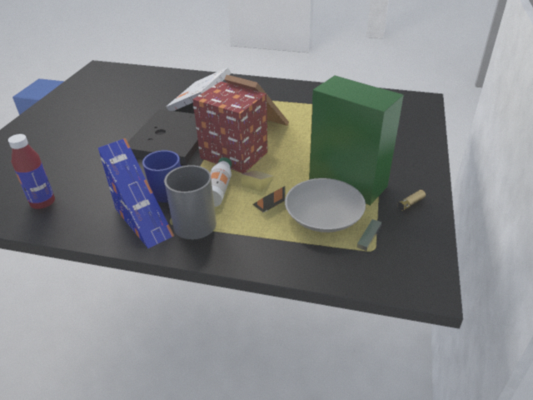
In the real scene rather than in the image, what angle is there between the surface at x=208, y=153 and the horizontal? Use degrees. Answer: 90°
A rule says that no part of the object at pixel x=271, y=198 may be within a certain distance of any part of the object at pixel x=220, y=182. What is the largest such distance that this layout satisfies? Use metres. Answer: 0.060 meters
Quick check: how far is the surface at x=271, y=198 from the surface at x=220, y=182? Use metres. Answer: 0.110 meters
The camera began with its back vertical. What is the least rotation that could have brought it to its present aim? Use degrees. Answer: 39°
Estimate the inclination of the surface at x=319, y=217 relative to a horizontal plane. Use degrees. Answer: 0°
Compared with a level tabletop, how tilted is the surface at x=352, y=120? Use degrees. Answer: 90°
